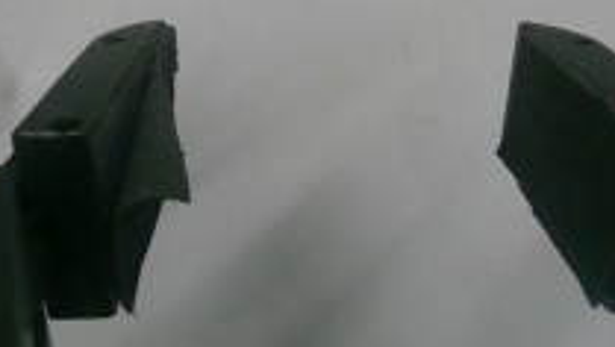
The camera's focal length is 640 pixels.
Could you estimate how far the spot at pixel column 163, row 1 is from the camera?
155 mm

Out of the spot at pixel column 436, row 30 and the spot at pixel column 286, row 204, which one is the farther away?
the spot at pixel column 436, row 30

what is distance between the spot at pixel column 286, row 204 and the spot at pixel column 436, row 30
62 mm

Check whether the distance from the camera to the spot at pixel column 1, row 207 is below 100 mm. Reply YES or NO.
YES

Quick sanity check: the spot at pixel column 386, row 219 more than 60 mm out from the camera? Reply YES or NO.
YES

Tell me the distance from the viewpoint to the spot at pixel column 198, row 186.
137 mm

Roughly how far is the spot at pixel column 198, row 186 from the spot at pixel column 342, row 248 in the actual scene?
33 mm

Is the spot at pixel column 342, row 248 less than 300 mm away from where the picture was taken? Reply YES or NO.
YES

